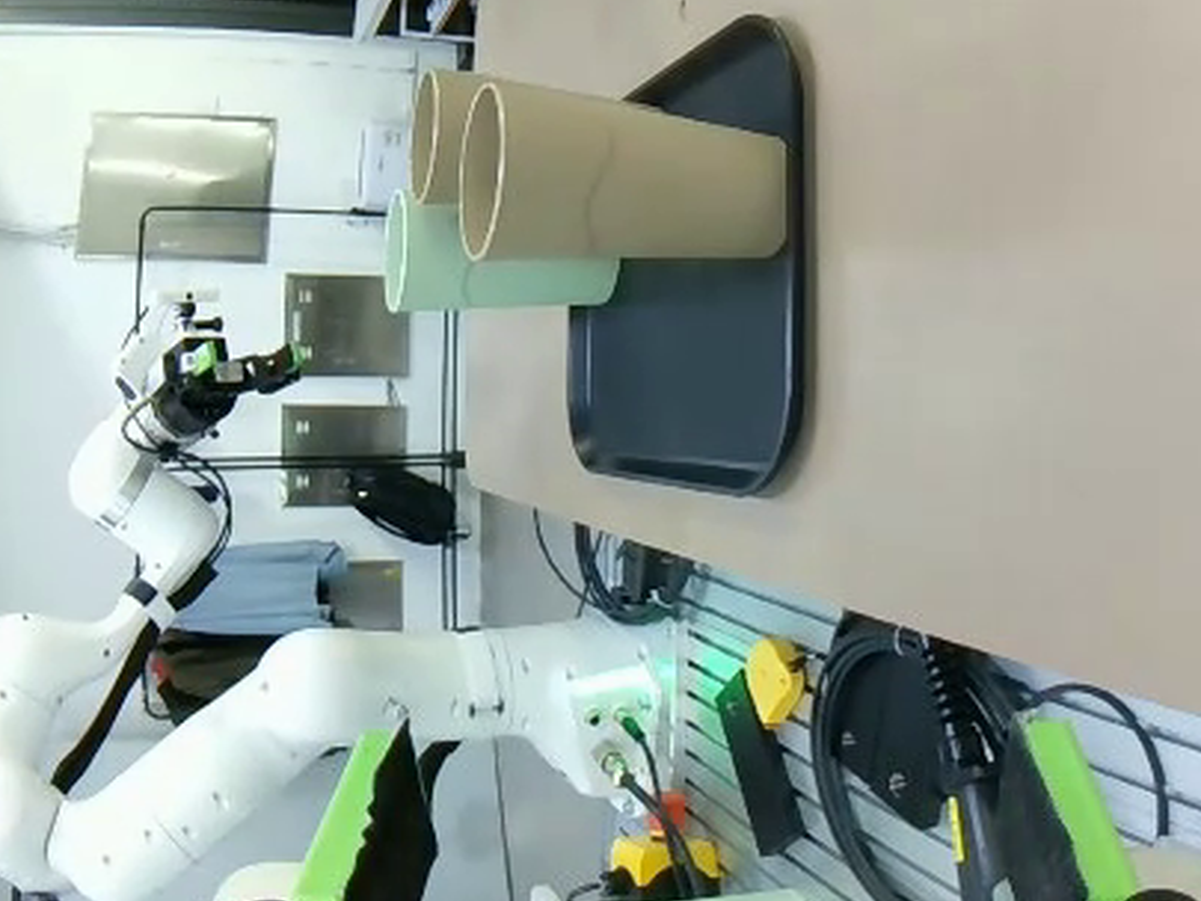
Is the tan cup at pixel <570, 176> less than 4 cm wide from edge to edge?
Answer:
no
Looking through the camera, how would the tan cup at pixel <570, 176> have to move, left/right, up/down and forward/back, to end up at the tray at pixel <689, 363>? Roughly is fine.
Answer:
right: 5 cm, down: 7 cm, forward: 18 cm
